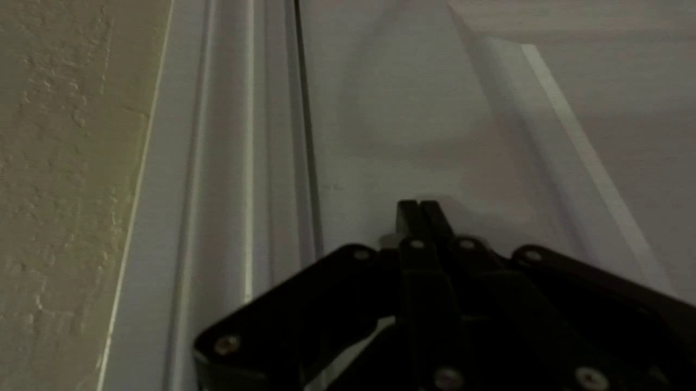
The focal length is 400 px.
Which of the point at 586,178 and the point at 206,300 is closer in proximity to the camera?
the point at 206,300

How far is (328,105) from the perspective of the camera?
21.5 centimetres

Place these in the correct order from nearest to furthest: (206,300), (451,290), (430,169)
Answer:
(451,290)
(206,300)
(430,169)

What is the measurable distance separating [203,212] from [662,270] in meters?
0.199

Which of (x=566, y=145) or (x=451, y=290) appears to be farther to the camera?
(x=566, y=145)

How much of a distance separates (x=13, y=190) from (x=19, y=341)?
2.74 inches

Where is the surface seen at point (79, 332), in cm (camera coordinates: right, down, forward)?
(-10.1, 5.1, 14.9)

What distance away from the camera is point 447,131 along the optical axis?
0.682ft

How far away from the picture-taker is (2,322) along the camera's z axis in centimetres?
14.8

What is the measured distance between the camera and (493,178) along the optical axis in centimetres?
19.4

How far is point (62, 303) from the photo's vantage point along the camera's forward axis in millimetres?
154

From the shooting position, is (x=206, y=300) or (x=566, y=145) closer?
(x=206, y=300)

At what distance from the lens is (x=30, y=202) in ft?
0.571

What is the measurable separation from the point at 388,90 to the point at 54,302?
0.594 ft

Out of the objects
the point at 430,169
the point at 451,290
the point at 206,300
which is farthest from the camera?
the point at 430,169

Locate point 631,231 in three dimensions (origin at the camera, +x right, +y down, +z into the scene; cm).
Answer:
(12.8, 1.5, 18.2)

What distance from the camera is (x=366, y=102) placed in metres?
0.216

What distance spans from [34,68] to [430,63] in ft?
0.713

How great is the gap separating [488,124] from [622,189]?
7.1 centimetres

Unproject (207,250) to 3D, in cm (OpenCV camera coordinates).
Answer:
(-5.7, 2.1, 16.0)

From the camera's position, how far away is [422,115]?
8.39 inches

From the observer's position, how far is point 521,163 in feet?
0.655

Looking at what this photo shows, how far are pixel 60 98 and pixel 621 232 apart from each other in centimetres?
28.1
